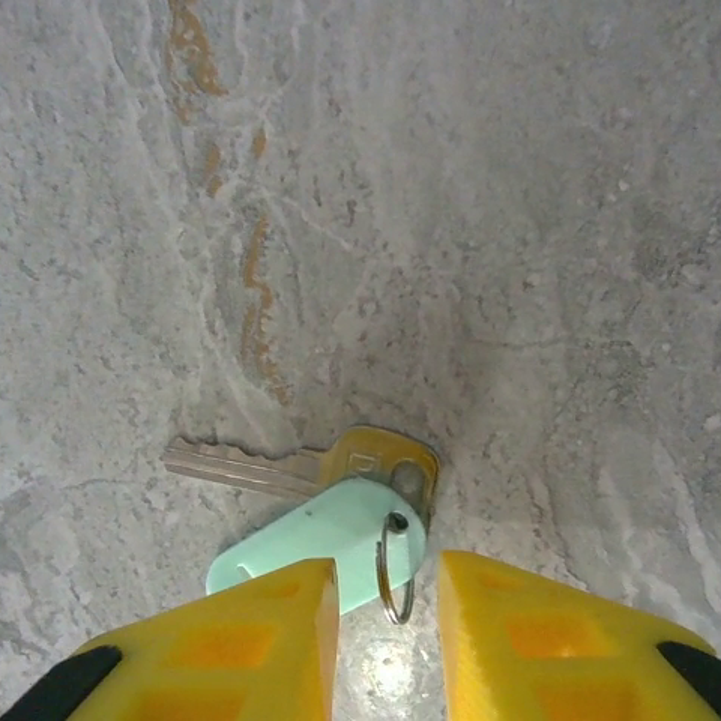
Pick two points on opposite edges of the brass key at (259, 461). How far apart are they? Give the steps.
Real span: about 5.3 cm
Edges: (162, 460), (437, 463)
Span in pixels = sqrt((437 - 162)^2 + (463 - 460)^2) = 275 px
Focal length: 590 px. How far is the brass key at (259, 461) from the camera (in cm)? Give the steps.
Depth = focal length * real span / span in pixels = 590 * 5.3 / 275 = 11.4 cm
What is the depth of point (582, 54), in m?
0.09
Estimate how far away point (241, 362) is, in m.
0.11
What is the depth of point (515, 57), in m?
0.09
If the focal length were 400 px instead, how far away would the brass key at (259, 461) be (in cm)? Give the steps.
Depth = focal length * real span / span in pixels = 400 * 5.3 / 275 = 7.7 cm
